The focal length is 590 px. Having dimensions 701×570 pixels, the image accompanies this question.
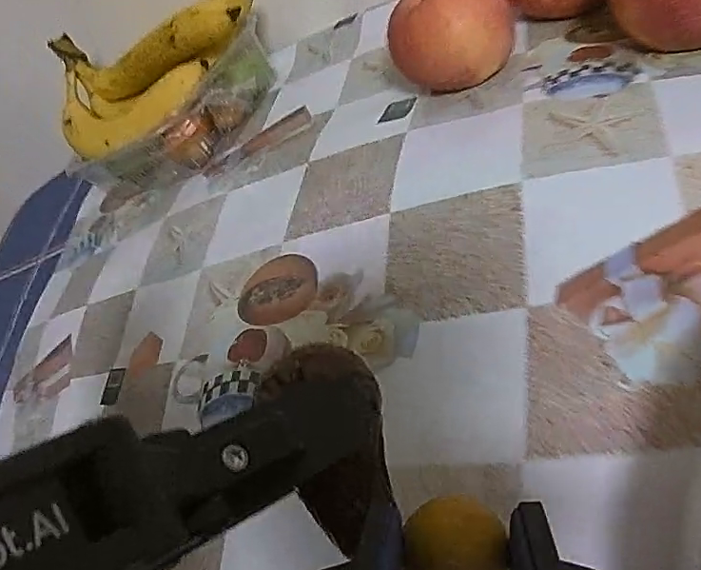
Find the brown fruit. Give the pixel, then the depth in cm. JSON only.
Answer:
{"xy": [343, 501], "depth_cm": 12.9}

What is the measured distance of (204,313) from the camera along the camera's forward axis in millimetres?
328

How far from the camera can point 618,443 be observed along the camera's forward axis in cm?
17.1

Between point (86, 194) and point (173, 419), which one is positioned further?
point (86, 194)

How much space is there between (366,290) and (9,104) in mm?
588

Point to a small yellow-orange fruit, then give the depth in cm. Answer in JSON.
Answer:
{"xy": [457, 552], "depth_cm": 10.7}

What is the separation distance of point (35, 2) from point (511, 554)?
624 millimetres

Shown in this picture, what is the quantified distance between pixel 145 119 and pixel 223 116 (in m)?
0.060

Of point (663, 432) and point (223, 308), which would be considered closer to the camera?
point (663, 432)

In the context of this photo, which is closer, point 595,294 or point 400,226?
point 595,294

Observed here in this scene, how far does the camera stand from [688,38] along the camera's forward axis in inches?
9.30

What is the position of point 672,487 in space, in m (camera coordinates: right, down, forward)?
(0.100, 0.062, 0.154)

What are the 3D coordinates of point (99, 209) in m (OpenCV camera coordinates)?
(-0.241, -0.077, 0.521)

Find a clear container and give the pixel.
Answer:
(204, 116)

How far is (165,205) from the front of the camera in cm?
43.4

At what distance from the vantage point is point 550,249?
0.223 meters

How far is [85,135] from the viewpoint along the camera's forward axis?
1.496 ft

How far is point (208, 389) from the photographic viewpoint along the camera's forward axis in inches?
11.58

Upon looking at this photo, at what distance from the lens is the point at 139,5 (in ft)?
1.563

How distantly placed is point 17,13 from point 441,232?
533 millimetres
